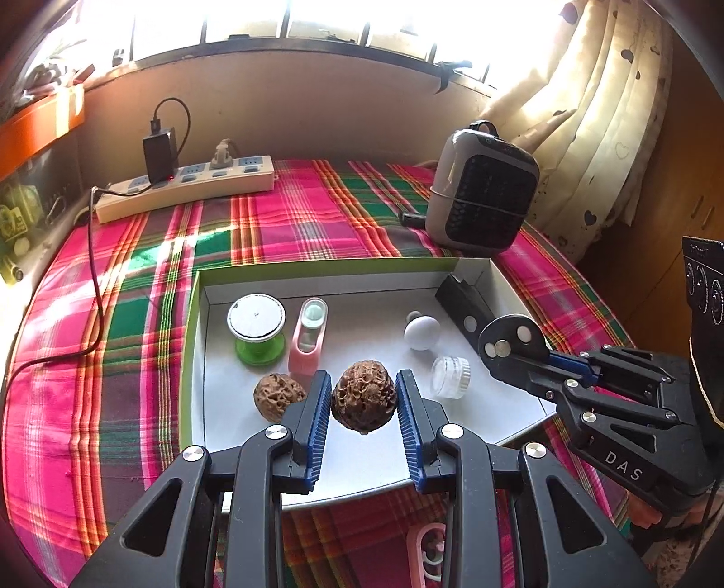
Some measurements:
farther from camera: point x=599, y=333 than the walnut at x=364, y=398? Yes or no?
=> Yes.
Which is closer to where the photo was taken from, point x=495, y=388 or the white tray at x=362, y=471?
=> The white tray at x=362, y=471.
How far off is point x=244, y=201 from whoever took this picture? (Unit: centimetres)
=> Roughly 29.2 centimetres.
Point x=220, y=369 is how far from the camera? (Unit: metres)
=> Roughly 0.156 metres.
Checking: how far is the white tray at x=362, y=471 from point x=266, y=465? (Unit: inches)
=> Roughly 3.5 inches.
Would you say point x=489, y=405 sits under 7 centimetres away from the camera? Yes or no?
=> No.
